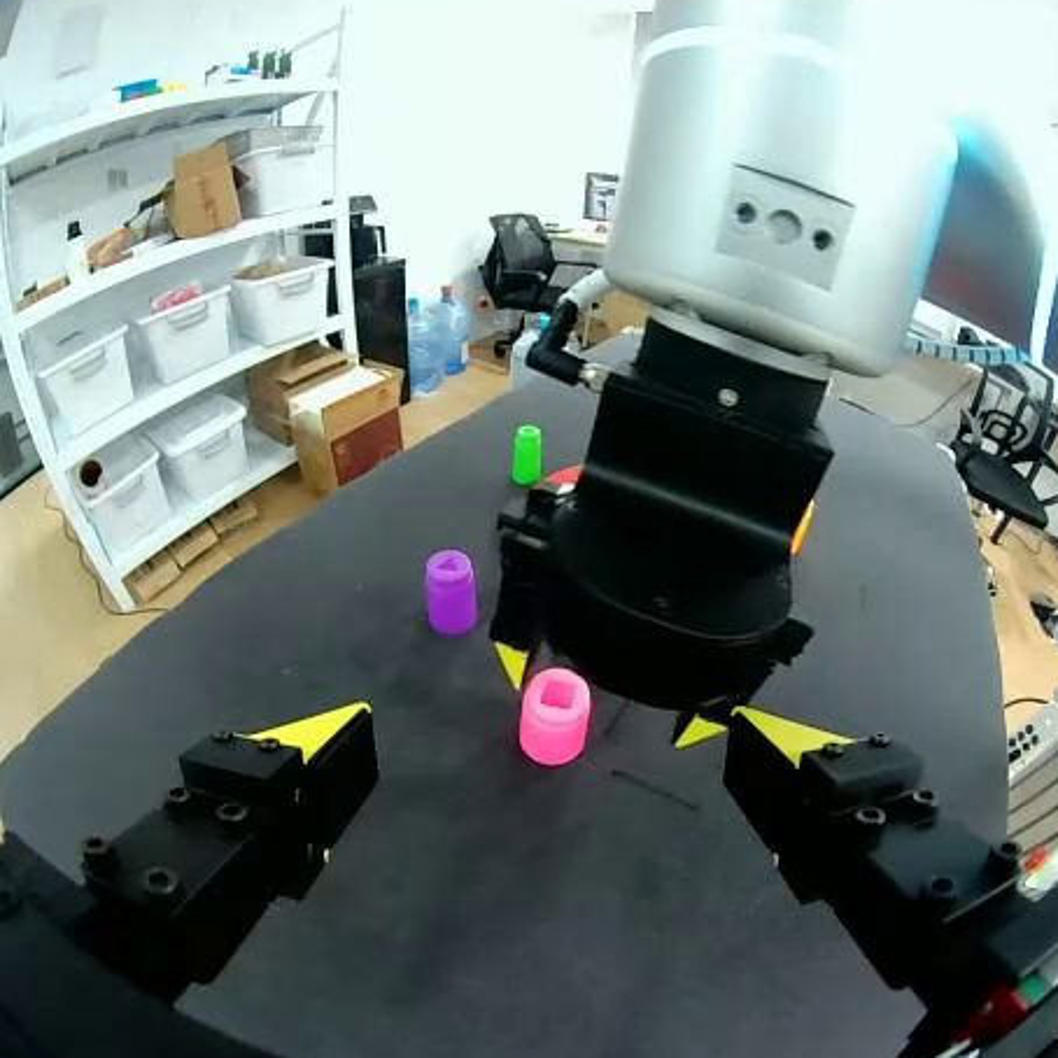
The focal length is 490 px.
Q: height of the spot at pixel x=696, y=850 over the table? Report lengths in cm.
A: 0.0cm
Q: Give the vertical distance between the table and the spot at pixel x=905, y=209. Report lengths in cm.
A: 29.8cm
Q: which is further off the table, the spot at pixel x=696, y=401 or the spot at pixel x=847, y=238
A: The spot at pixel x=847, y=238
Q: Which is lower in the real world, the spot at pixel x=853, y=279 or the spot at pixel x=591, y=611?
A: The spot at pixel x=591, y=611
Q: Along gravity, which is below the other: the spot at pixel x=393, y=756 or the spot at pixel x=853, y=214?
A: The spot at pixel x=393, y=756
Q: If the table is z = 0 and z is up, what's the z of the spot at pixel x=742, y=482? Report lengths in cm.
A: 21.5cm
